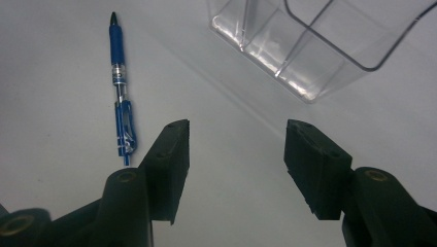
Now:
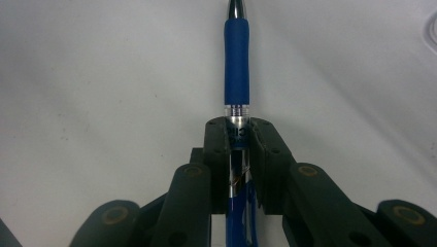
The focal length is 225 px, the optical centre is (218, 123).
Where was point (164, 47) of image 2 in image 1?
[85, 44]
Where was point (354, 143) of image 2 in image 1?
[186, 80]
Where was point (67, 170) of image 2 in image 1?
[21, 122]
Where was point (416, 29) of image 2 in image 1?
[205, 25]
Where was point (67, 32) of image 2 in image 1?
[26, 40]
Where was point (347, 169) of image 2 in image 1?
[184, 94]
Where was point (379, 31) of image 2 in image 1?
[190, 27]
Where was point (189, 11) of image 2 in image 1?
[98, 25]
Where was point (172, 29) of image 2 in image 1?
[90, 34]
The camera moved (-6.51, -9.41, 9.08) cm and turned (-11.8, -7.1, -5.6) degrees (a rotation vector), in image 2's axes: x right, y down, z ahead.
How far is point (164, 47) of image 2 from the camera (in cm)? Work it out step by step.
Same point in image 1: (85, 44)
Lens distortion: small
With the camera's turn undone = (85, 44) rotated by (11.8, 7.1, 5.6) degrees = (120, -18)
Parallax in y = -18 - 47 = -65 px
Pixels from centre = -18 - 123 = -141 px
Depth = (focal length * move down - pixels from centre * move ahead) / parallax = (225 * (-9.41) - (-141) * 9.08) / (-65) = (-2117.25 - (-1280.28)) / (-65) = -836.97 / (-65) = 12.9 cm
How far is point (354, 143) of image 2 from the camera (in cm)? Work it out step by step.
Same point in image 1: (186, 80)
Lens distortion: small
With the camera's turn undone = (186, 80) rotated by (11.8, 7.1, 5.6) degrees = (220, 28)
Parallax in x = 220 - 354 = -134 px
Pixels from centre = 220 - 218 = 2 px
Depth = (focal length * move right - pixels from centre * move ahead) / parallax = (225 * (-6.51) - 2 * 9.08) / (-134) = (-1464.75 - 18.16) / (-134) = -1482.91 / (-134) = 11.1 cm
